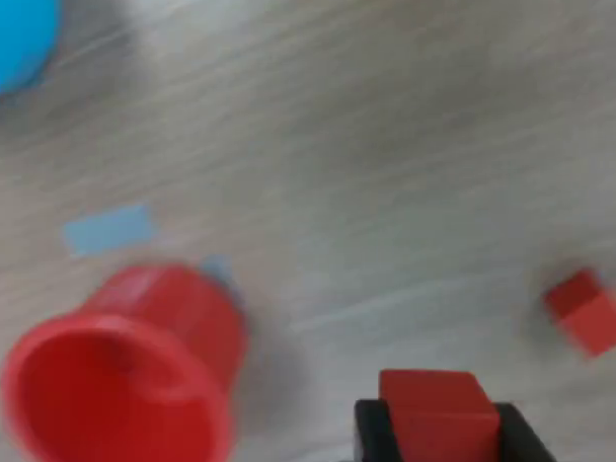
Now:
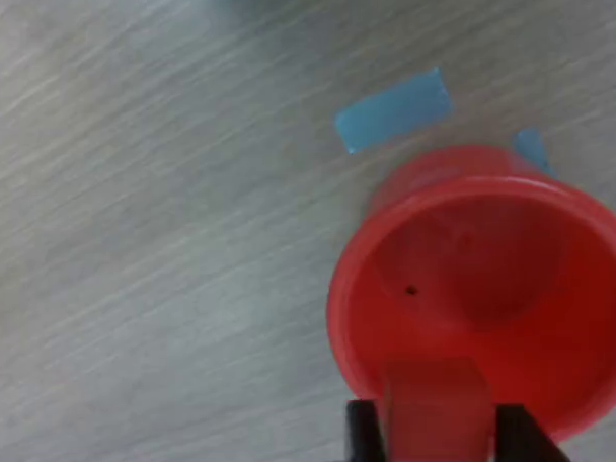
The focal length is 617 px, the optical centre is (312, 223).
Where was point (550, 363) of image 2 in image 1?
[188, 449]
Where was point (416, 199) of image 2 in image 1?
[55, 327]
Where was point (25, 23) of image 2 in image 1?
out of view
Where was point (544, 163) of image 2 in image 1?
[226, 286]
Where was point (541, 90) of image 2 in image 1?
[223, 232]
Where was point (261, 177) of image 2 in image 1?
[5, 264]
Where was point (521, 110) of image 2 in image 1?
[208, 244]
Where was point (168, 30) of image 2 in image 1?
out of view
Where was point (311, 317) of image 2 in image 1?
hidden
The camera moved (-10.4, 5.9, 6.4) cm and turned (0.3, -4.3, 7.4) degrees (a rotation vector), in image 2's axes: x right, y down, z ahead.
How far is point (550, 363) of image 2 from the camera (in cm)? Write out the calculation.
Same point in image 1: (188, 449)
Lens distortion: small
Without the rotation = (188, 449) rotated by (-0.3, 4.3, -7.4) degrees = (265, 461)
Disparity in x = 265 − 550 = -285 px
Pixels from centre = 265 − 312 = -47 px
Depth = (focal length × move right − pixels from centre × move ahead) / disparity = (617 × (-10.4) − (-47) × 6.4) / (-285) = (-6416.8 − (-300.8)) / (-285) = -6116 / (-285) = 21.5 cm
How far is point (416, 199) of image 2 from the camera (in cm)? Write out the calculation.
Same point in image 1: (55, 327)
Lens distortion: small
Without the rotation = (55, 327) rotated by (-0.3, 4.3, -7.4) degrees = (123, 356)
Disparity in x = 123 − 416 = -293 px
Pixels from centre = 123 − 312 = -189 px
Depth = (focal length × move right − pixels from centre × move ahead) / disparity = (617 × (-10.4) − (-189) × 6.4) / (-293) = (-6416.8 − (-1209.6)) / (-293) = -5207.2 / (-293) = 17.8 cm
